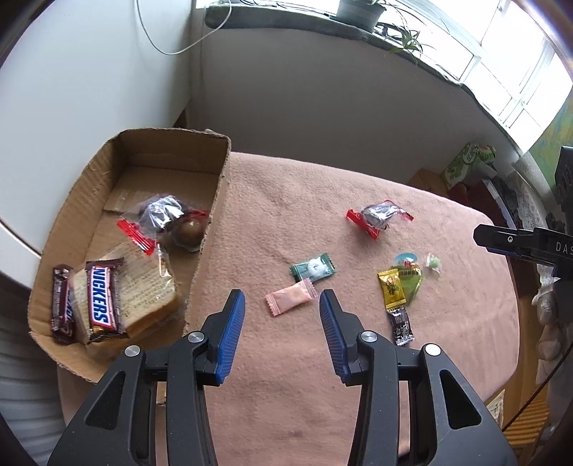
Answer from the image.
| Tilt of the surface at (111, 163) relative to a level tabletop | 82° |
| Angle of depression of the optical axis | 59° |
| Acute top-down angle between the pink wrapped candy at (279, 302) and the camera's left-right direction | 25° |
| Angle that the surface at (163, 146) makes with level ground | 86° |
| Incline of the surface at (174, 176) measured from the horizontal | 1° |
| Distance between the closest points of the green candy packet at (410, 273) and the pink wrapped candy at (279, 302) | 11.0 centimeters |
